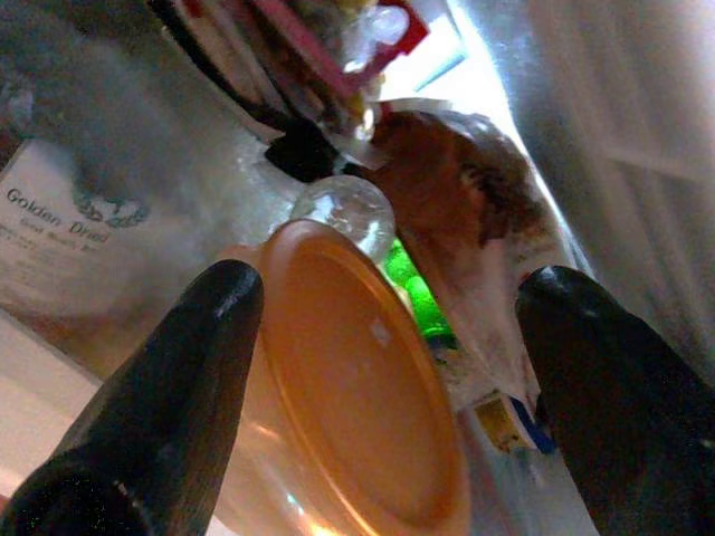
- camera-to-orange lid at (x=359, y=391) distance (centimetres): 18
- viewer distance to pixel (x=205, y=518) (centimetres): 7
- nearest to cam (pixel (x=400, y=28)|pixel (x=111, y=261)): pixel (x=111, y=261)
